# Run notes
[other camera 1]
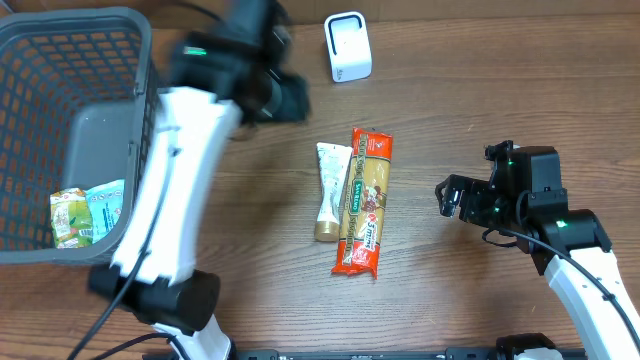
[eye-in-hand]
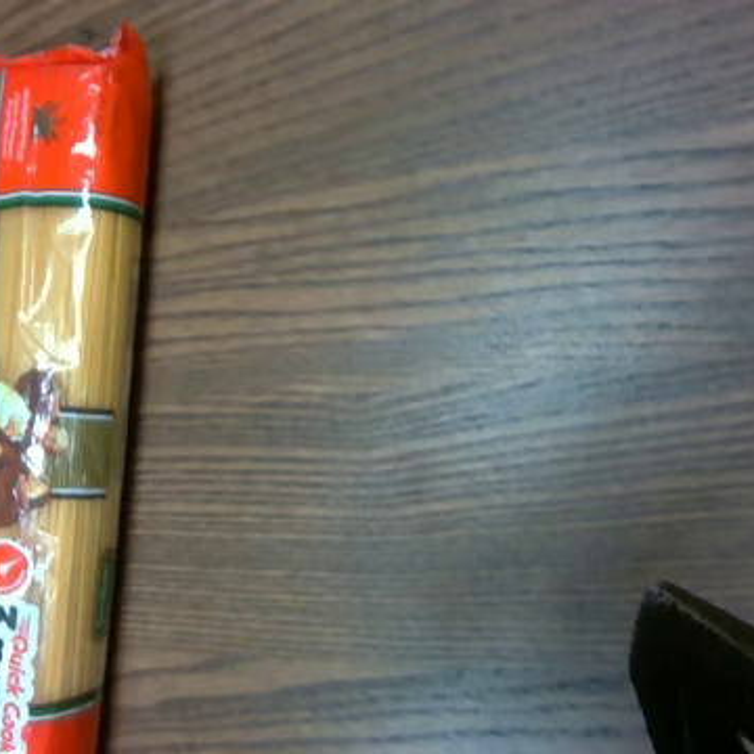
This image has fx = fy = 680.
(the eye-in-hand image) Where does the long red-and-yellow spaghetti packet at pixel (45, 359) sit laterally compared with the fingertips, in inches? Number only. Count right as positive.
-3.6
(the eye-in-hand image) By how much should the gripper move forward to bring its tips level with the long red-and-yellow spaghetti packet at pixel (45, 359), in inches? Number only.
5.9
